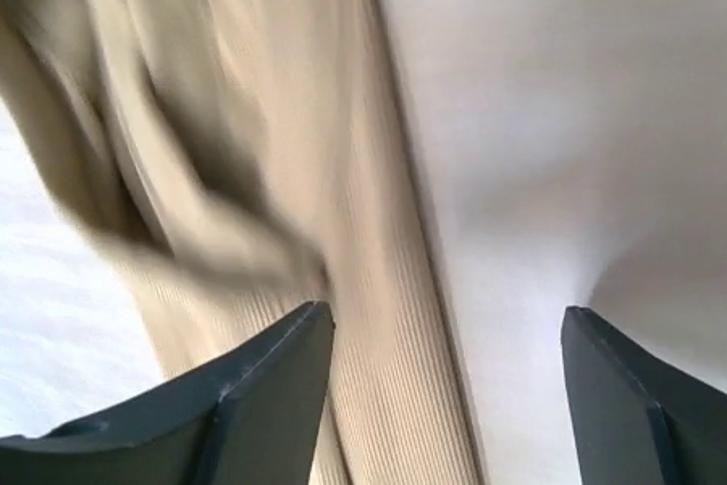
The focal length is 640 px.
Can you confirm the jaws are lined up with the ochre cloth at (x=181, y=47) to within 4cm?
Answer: No.
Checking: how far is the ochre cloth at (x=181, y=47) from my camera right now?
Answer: About 19.7cm.
